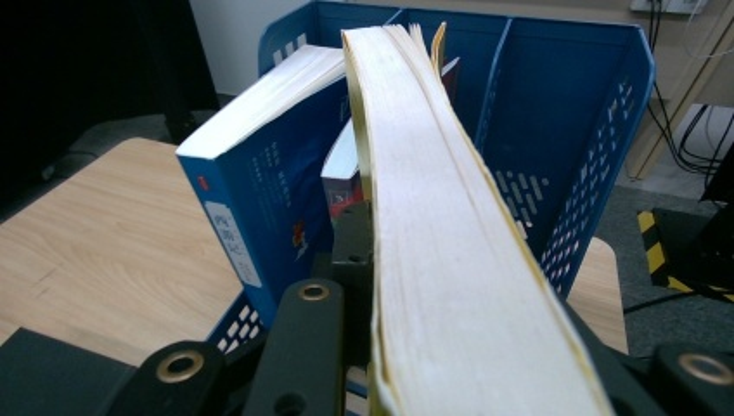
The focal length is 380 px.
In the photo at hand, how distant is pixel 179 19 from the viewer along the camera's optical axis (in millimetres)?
1404

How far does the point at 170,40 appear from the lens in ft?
4.747

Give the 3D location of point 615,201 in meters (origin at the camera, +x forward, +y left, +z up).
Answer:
(1.400, -0.936, 0.022)

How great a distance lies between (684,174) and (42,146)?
2.466 m

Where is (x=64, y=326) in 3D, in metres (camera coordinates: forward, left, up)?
(0.410, 0.331, -0.131)

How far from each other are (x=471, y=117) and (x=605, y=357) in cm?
29.7

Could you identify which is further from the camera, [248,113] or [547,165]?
[547,165]

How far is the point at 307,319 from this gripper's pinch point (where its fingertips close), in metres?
0.050

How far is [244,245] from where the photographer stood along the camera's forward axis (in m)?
0.253

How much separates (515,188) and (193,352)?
0.352 metres

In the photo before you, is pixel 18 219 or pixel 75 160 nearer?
pixel 18 219

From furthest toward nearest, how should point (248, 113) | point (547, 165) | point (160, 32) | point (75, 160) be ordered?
point (75, 160) → point (160, 32) → point (547, 165) → point (248, 113)

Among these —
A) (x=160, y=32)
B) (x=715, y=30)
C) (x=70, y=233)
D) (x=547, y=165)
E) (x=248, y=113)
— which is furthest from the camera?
(x=160, y=32)

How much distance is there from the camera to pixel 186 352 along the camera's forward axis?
0.064 metres

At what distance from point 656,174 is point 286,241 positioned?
1.672 m

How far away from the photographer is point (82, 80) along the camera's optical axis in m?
1.483

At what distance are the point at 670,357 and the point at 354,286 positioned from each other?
59 millimetres

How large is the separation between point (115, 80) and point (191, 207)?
1.444 metres

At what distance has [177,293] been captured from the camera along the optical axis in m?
0.436

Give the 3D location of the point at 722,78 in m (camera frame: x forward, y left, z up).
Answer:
(1.156, -1.102, 0.398)

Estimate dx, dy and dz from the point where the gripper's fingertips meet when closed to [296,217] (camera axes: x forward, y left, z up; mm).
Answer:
(182, 63, -1)

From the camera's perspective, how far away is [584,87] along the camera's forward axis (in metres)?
0.283

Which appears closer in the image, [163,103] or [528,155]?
[528,155]

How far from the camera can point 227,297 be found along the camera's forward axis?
16.93 inches

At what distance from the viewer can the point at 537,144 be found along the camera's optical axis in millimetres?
328

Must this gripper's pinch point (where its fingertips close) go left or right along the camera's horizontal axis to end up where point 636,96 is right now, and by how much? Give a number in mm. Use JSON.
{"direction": "right", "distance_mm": 146}

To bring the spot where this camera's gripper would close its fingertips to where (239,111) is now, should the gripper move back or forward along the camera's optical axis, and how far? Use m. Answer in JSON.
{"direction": "forward", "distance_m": 0.129}
